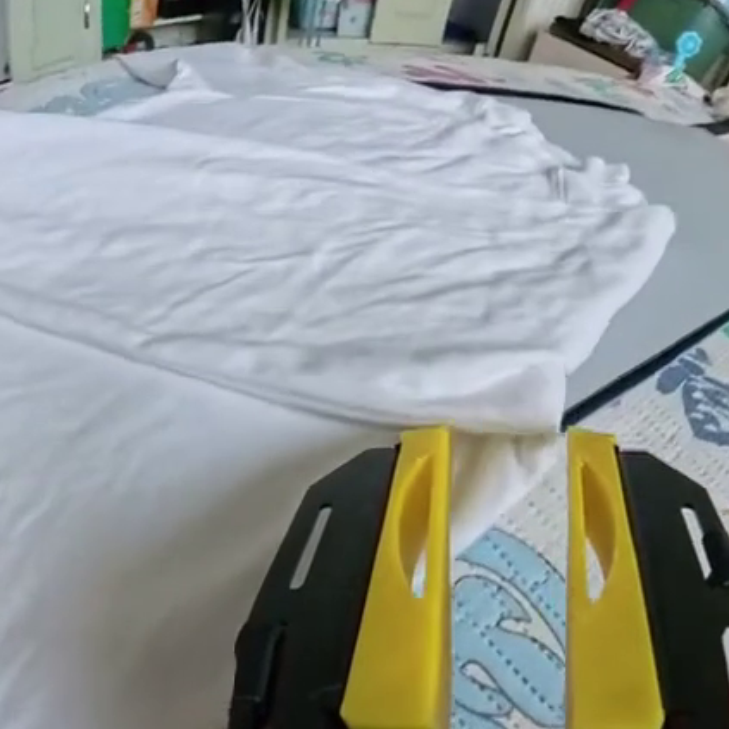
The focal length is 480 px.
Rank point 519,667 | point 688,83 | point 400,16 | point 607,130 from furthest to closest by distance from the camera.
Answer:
point 400,16 > point 688,83 > point 607,130 > point 519,667

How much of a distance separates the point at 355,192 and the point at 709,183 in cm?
131.3

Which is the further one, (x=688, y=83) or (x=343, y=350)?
(x=688, y=83)

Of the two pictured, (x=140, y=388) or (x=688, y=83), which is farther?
(x=688, y=83)

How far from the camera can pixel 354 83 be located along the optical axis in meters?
1.24

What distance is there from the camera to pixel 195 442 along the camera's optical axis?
44.8cm

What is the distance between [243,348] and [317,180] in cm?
40.9

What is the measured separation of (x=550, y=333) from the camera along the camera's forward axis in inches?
23.56

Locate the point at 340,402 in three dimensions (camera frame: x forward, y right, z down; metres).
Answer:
(0.492, -0.025, 0.037)

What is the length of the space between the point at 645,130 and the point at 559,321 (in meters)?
1.59

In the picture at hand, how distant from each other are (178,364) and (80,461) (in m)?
0.14

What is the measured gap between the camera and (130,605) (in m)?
0.34

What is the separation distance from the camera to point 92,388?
1.556ft

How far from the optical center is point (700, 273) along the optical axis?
0.82 m

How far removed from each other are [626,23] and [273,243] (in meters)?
4.55

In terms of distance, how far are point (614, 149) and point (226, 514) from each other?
1.48m

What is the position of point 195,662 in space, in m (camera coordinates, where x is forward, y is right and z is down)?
(0.322, -0.142, 0.214)

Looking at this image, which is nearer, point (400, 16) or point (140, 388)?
point (140, 388)

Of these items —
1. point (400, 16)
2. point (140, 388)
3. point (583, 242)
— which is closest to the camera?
point (140, 388)

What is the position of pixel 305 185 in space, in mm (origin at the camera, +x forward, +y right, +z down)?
(798, -106, -294)

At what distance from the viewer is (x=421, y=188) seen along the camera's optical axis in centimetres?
83.4

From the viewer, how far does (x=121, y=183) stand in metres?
0.76

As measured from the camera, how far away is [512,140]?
1.08 meters
